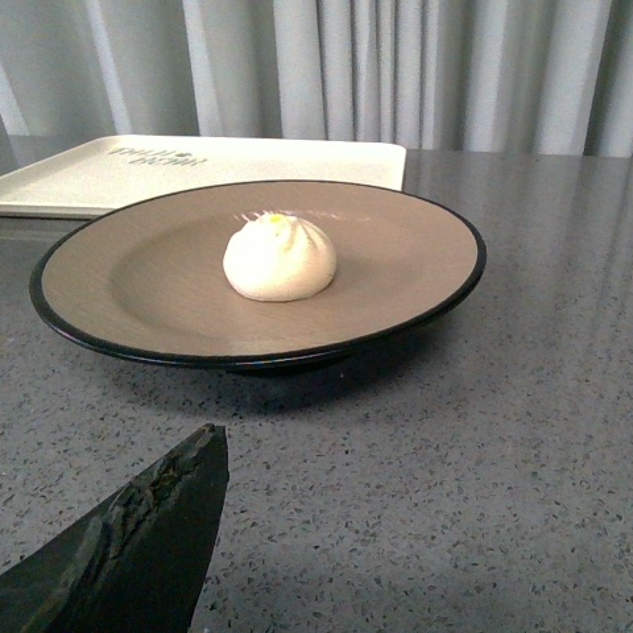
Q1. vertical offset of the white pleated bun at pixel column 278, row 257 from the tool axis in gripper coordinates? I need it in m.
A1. down 0.032 m

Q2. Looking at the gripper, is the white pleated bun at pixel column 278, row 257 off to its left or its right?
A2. left

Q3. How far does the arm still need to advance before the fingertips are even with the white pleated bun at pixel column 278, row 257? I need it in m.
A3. 0.163 m

